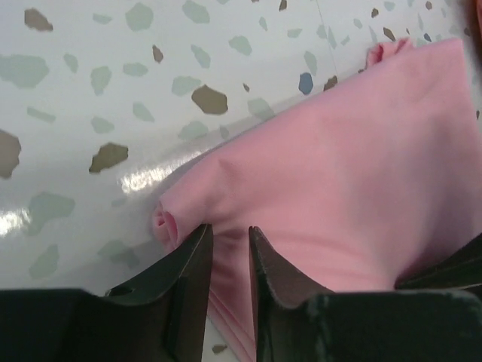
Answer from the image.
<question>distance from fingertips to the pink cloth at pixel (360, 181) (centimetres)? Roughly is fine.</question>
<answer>10 centimetres</answer>
